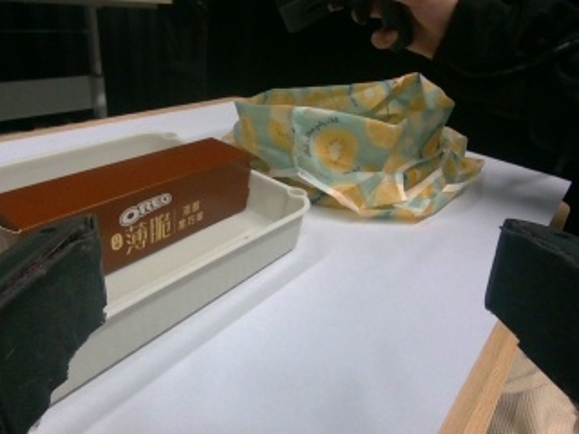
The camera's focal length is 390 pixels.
Input: How far away does the spot at pixel (484, 241) sit from the point where this was shot?
Output: The camera is 371 millimeters from the spot at pixel (484, 241).
Input: Does the spot at pixel (550, 134) lie farther from the camera than the spot at pixel (321, 353)?
Output: yes
Input: Between the spot at pixel (471, 292) and the spot at pixel (436, 98), which is nearer the lens?
Output: Looks like the spot at pixel (471, 292).
Input: Say how far the spot at pixel (286, 18) is from the spot at pixel (484, 241).
Output: I'd say 269 millimeters.
Input: The spot at pixel (286, 18) is how far from the camera?
Output: Estimated at 350 millimeters.
Input: Estimate the distance that separates the spot at pixel (550, 134) and the spot at pixel (471, 292).
Output: My estimate is 207 millimeters.
Input: I want to know how far the spot at pixel (436, 98) is from the spot at pixel (241, 216).
Output: I get 318 millimeters.
